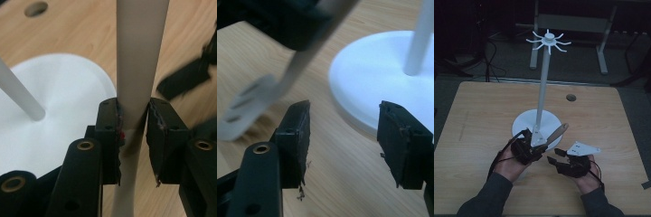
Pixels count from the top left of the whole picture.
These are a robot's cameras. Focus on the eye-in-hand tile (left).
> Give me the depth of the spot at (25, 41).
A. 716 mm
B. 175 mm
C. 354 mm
C.
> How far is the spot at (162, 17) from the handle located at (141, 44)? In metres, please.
0.012 m
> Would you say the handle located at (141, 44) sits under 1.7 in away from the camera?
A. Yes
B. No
B.
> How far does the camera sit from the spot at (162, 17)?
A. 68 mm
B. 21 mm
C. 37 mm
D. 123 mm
A.
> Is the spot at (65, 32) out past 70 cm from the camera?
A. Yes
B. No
B.
